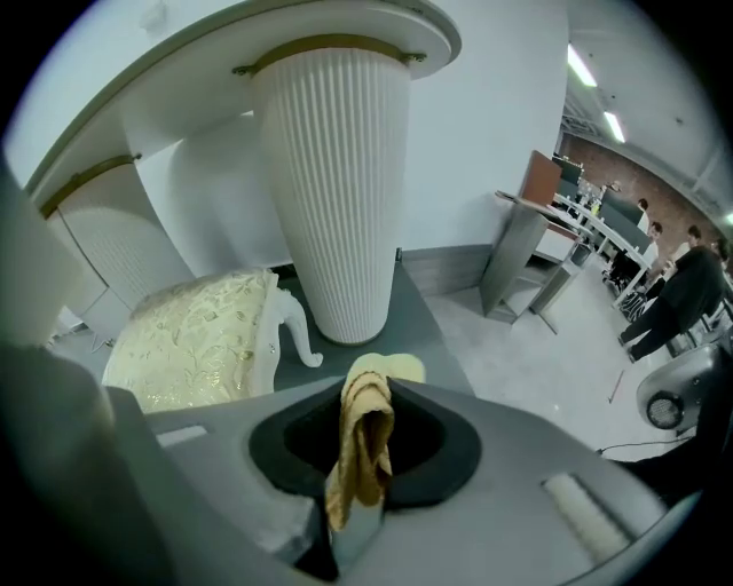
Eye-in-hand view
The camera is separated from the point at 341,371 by 53.8 centimetres.
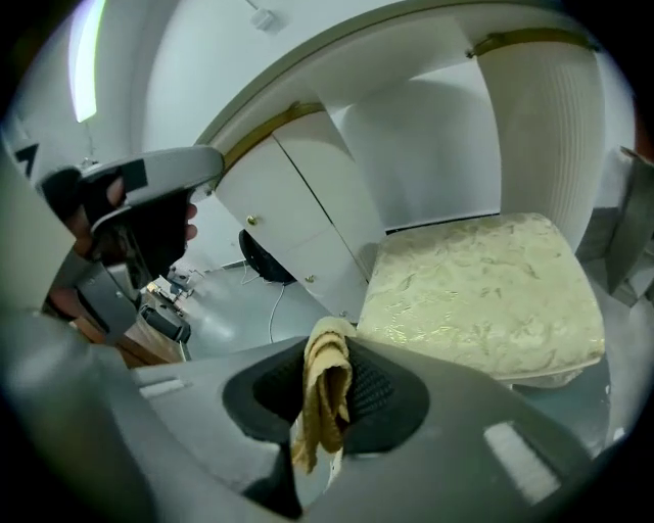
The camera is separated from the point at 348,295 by 49.3 centimetres.
